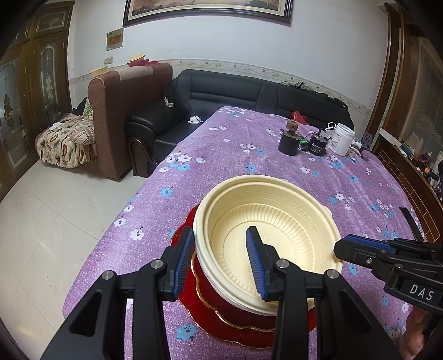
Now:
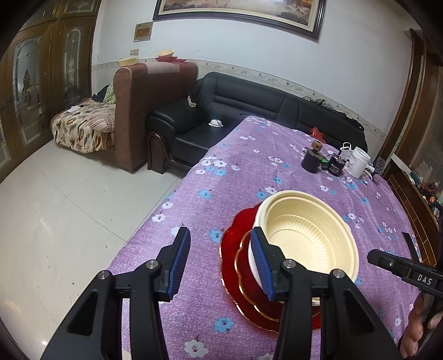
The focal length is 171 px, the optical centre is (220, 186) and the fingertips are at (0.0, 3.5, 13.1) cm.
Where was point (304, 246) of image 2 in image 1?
[275, 238]
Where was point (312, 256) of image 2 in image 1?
[286, 248]
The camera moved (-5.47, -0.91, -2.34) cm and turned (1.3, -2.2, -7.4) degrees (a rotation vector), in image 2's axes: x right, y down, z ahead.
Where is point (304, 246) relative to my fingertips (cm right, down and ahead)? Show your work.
Same point in image 1: (275, 238)
Lens distortion: too large to triangulate
Depth by eye ≈ 20.8 cm
Right of the camera ≈ 11.6 cm
Down from the camera ≈ 8.4 cm
From the fingertips = (right, down, depth) - fingertips = (11.6, 8.4, 20.8) - (0.0, 3.5, 13.1) = (11.6, 4.9, 7.7) cm
Would closing now pinch that exact spot? no
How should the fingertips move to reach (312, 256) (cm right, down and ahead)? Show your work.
Same point in image 1: (286, 248)
Lens distortion: too large to triangulate
Depth by eye ≈ 19.8 cm
Right of the camera ≈ 12.7 cm
Down from the camera ≈ 9.7 cm
From the fingertips = (right, down, depth) - fingertips = (12.7, 9.7, 19.8) - (0.0, 3.5, 13.1) = (12.7, 6.2, 6.7) cm
Would closing now pinch that exact spot? no
